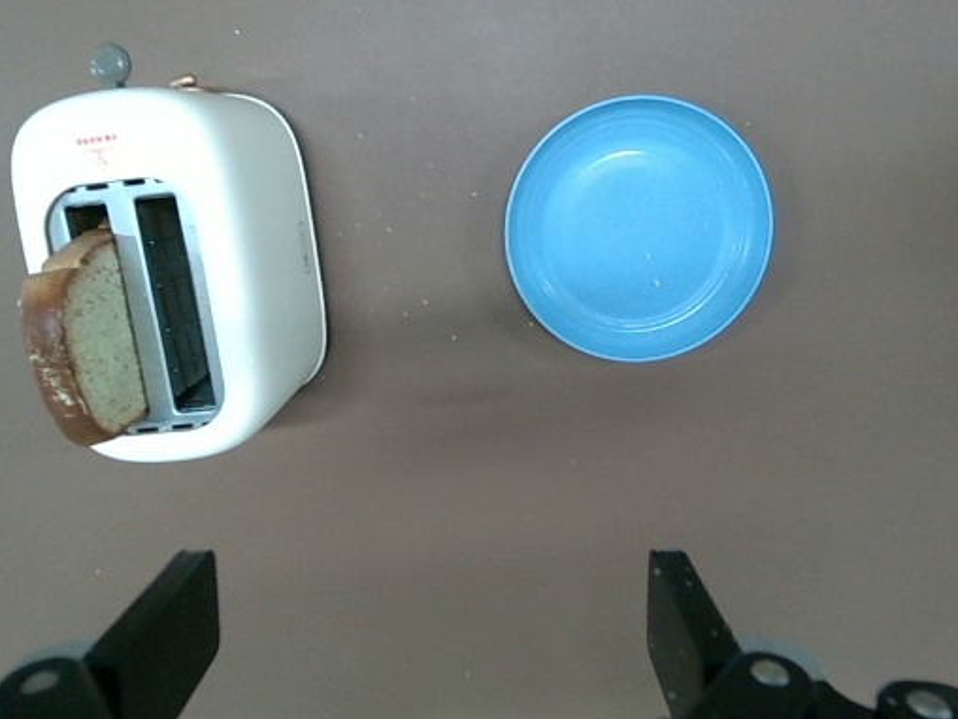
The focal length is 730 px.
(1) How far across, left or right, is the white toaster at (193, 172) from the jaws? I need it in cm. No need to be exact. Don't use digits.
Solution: Fifteen centimetres to the left
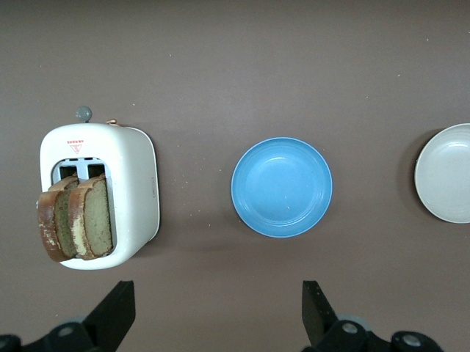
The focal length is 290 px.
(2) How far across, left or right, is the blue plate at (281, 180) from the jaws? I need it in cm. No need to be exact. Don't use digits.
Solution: Ten centimetres to the right
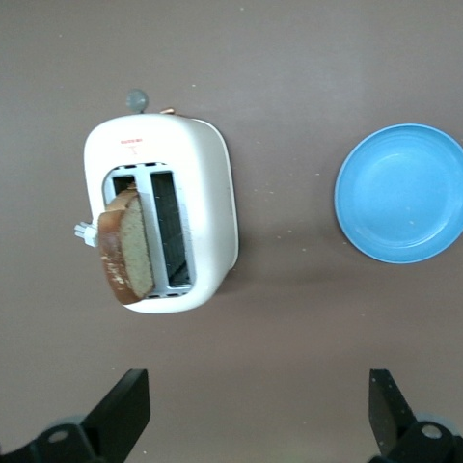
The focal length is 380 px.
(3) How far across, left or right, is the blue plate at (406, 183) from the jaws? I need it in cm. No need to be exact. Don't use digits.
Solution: Nineteen centimetres to the right
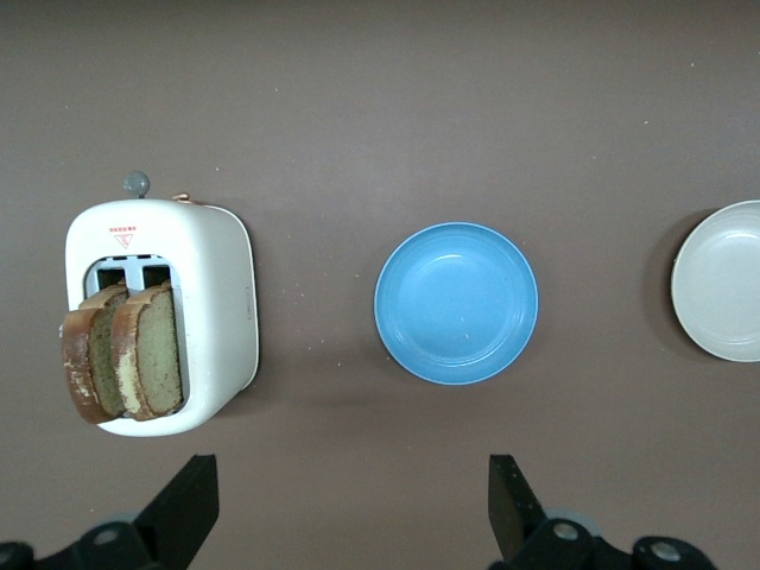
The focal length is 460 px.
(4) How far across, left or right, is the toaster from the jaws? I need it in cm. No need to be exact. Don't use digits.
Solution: Twenty-one centimetres to the left
